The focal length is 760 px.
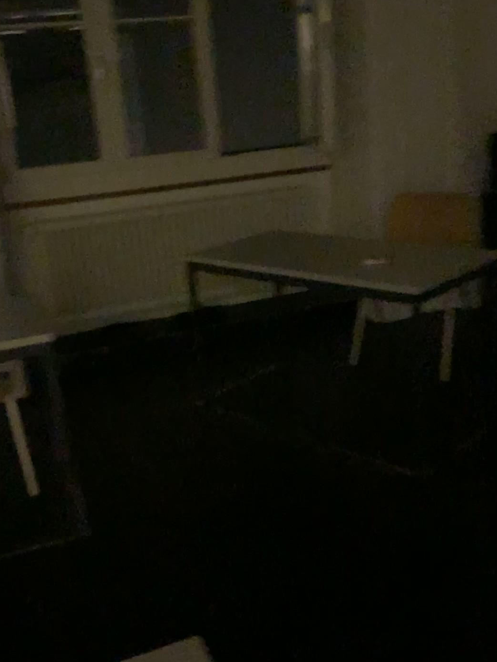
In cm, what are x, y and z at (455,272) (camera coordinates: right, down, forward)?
(79, -23, 290)

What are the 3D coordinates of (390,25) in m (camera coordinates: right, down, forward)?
(0.79, -1.69, 4.15)

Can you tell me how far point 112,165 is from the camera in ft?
14.1

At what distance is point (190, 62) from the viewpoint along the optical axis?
428 cm

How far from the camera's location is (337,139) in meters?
4.44

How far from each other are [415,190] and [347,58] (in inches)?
33.8

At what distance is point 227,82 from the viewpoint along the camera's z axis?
14.4 feet

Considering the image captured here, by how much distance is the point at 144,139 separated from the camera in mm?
4328

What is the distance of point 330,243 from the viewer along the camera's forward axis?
3.40 m

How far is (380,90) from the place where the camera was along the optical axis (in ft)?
13.9

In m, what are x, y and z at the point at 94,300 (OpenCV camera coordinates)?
(-0.87, -0.17, 4.31)

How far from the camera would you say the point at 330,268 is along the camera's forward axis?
297 cm

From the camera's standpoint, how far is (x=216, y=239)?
4439mm
